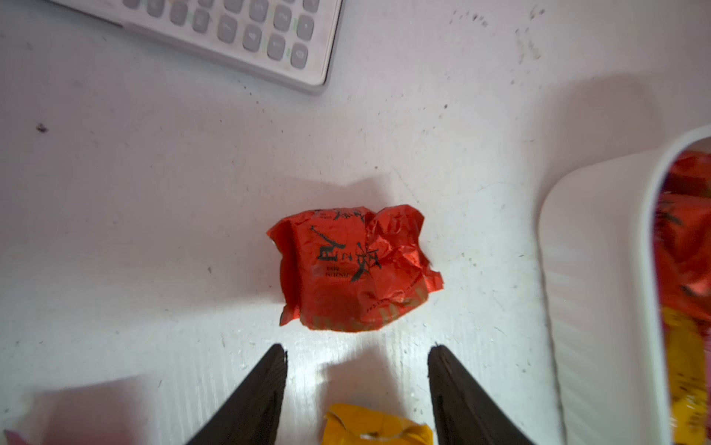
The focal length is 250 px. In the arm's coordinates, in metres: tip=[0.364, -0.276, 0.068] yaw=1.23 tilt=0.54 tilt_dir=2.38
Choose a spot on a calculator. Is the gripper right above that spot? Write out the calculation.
Calculator: pixel (237, 34)
Where the gripper would land: (343, 330)
Gap right in the picture ≈ -0.050 m
Gap up in the picture ≈ 0.136 m
Picture right, in the arm's axes = (cos(yaw), sin(yaw)) = (cos(1.23), sin(1.23)) = (0.334, 0.942)
Picture up, in the arm's axes = (-sin(yaw), cos(yaw)) = (-0.942, 0.334)
Move = gap right · picture right + gap up · picture up = -0.050 · (0.334, 0.942) + 0.136 · (-0.942, 0.334) = (-0.145, -0.002) m
Target = tip + move = (0.364, -0.276) + (-0.145, -0.002) = (0.219, -0.278) m
Distance to move = √((-0.145)² + (-0.002)²) = 0.145 m
Lined up (within 0.02 m)? 0.145 ≥ 0.02, so no
